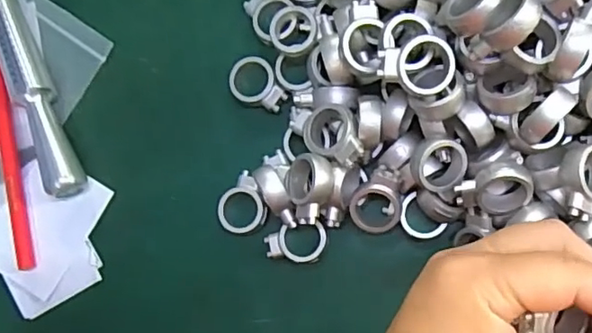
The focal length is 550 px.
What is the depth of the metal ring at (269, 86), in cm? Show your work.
Edge pixels: (230, 91), (285, 92)
True size: about 3.0 cm
Size in the image = sqrt((285 - 230)^2 + (92 - 91)^2) = 55 px
Depth = focal length * true size / size in the image = 550 * 3.0 / 55 = 30.0 cm
